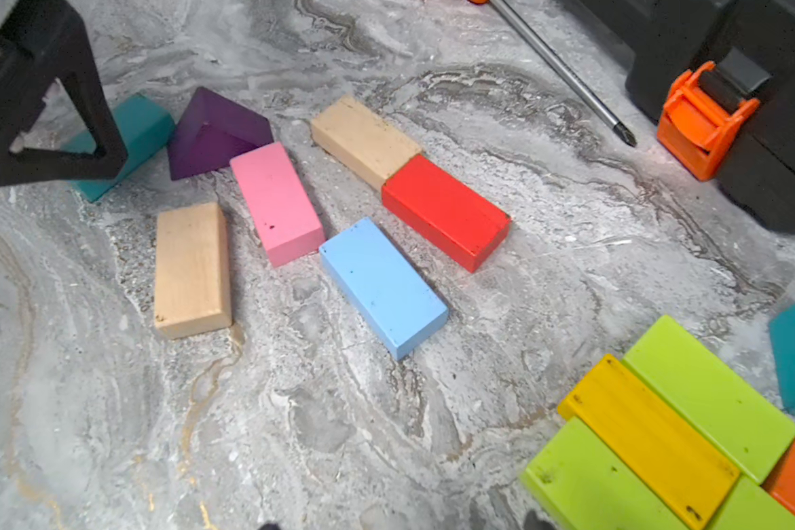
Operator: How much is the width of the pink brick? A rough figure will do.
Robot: Measured across, the pink brick comes to 3 cm.
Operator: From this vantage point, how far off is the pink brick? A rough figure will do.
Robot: The camera is separated from the pink brick by 22 cm.
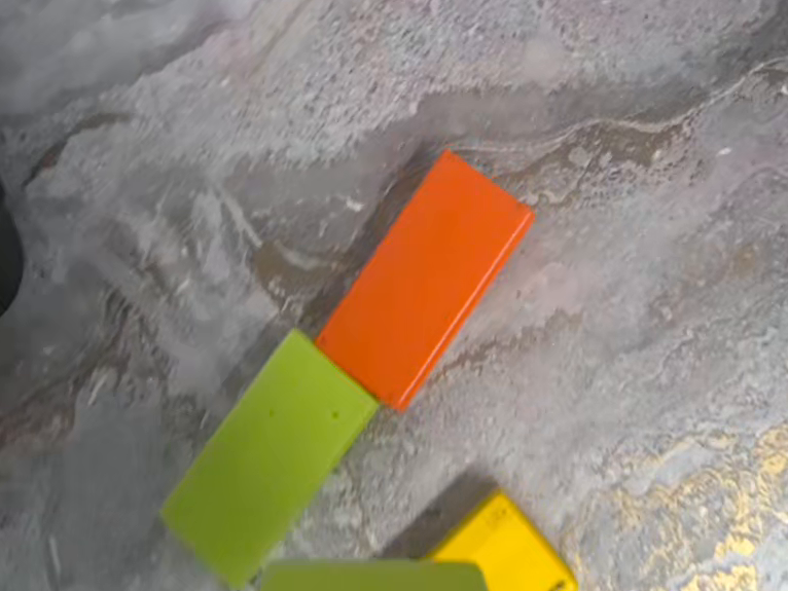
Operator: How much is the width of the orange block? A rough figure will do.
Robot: Measured across, the orange block comes to 3 cm.
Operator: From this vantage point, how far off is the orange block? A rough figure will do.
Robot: The camera is separated from the orange block by 18 cm.
